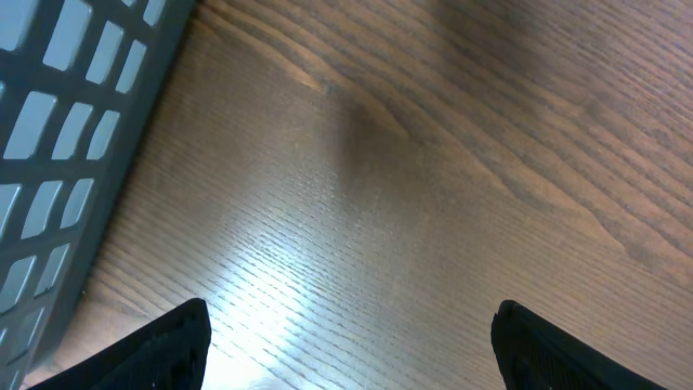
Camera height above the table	22.6 centimeters
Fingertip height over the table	13.2 centimeters
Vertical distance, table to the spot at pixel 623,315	0.0 centimeters
